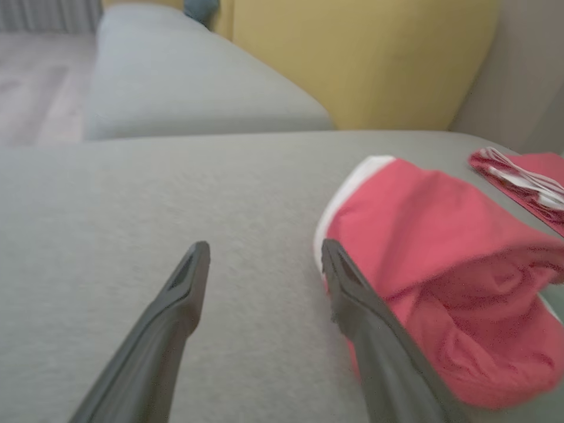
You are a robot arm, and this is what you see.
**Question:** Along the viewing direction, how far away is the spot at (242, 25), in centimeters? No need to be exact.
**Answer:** 131 cm

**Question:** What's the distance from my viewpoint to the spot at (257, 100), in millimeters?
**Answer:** 660 mm

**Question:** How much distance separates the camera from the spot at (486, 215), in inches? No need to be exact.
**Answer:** 8 in

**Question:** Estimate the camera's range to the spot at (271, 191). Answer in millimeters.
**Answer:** 312 mm

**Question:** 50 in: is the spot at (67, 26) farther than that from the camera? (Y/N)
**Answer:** Y

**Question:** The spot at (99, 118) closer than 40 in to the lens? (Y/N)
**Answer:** Y

